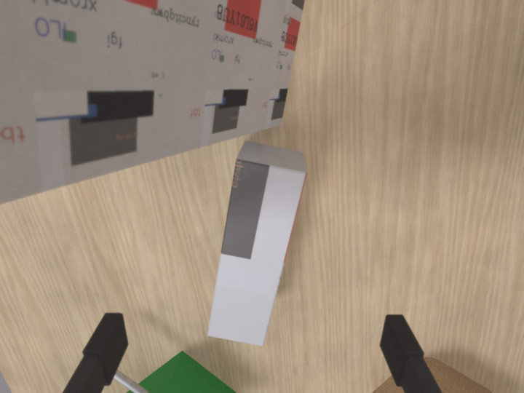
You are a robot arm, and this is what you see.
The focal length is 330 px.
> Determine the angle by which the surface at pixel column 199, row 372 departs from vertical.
0 deg
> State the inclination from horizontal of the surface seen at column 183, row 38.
69 deg
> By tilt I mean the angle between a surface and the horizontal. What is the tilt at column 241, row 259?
0 deg
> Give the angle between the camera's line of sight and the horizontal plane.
68 deg
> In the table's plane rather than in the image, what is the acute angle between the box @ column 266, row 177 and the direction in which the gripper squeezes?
80 deg
